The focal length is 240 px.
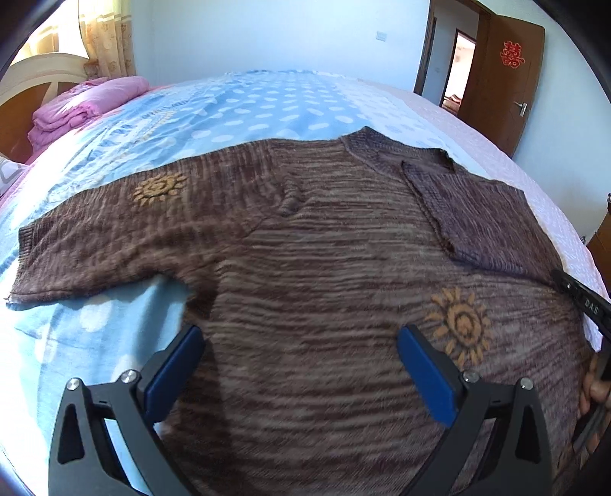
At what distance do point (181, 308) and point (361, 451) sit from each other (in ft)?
0.378

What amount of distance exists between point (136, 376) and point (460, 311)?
166 millimetres

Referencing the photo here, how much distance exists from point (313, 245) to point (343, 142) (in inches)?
6.27

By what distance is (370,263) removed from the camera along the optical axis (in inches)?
5.41

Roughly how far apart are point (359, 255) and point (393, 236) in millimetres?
34

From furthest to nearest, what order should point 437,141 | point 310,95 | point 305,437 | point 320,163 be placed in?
point 310,95 > point 437,141 > point 320,163 > point 305,437

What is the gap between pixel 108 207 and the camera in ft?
0.536

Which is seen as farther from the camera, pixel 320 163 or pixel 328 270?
pixel 320 163

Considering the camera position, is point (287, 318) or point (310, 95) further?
point (310, 95)

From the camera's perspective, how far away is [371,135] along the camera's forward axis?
0.249 meters

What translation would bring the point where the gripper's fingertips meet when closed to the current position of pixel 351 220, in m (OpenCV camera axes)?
(0.037, -0.063, 0.031)

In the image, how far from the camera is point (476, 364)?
9.5cm

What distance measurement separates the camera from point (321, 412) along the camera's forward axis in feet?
0.276

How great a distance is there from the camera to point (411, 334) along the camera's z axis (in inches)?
3.66

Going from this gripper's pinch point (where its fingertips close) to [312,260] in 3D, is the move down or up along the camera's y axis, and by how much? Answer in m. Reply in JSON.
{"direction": "up", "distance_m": 0.035}

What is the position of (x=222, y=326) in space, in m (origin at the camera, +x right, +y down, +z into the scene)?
(-0.038, 0.033, 0.109)

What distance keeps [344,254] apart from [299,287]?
37 millimetres

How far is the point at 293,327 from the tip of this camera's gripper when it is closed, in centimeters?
2.0

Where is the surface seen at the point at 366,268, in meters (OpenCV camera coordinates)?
(0.040, 0.005, 0.135)

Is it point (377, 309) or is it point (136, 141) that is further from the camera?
point (136, 141)

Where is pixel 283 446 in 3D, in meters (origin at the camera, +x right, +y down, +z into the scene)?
(-0.007, 0.077, 0.074)

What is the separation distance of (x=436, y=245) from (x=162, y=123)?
1.493ft

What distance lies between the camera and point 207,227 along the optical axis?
0.500 ft

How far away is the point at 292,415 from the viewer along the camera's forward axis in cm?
8.3

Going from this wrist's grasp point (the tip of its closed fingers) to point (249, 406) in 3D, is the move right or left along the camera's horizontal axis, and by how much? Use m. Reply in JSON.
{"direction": "left", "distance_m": 0.021}

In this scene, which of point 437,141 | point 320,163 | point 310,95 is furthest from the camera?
point 310,95

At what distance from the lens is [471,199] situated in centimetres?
19.8
